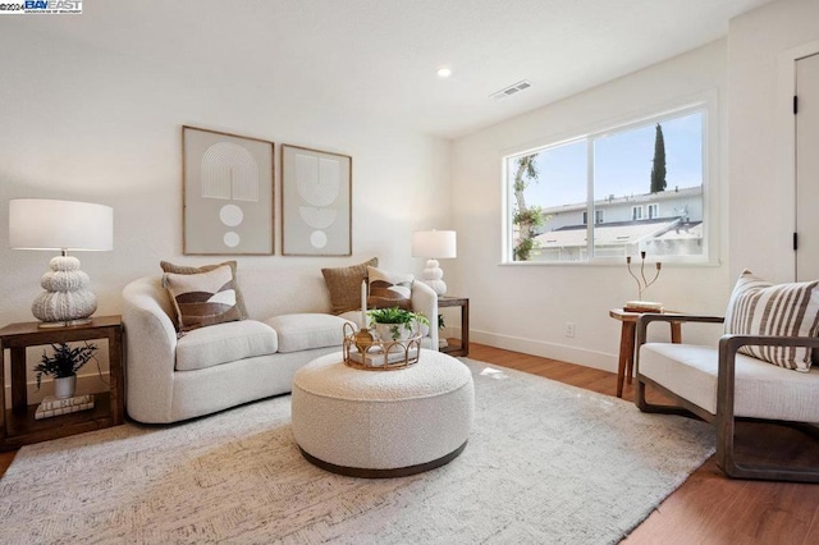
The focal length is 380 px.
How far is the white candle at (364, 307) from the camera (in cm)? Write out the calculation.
Endpoints: (364, 279), (364, 329)
Real size: about 24.5 cm
Size in pixels = 329 - 279 = 50 px
Depth = focal length * real size / size in pixels = 380 * 24.5 / 50 = 186.2 cm
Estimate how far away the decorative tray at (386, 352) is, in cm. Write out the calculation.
Endpoints: (342, 343), (420, 354)
Real size: about 37.7 cm
Size in pixels = sqrt((420 - 342)^2 + (354 - 343)^2) = 79 px
Depth = focal length * real size / size in pixels = 380 * 37.7 / 79 = 181.3 cm
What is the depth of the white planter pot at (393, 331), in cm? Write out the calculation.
Endpoints: (374, 331), (418, 330)
Real size: about 20.9 cm
Size in pixels = sqrt((418 - 374)^2 + (331 - 330)^2) = 44 px
Depth = focal length * real size / size in pixels = 380 * 20.9 / 44 = 180.5 cm
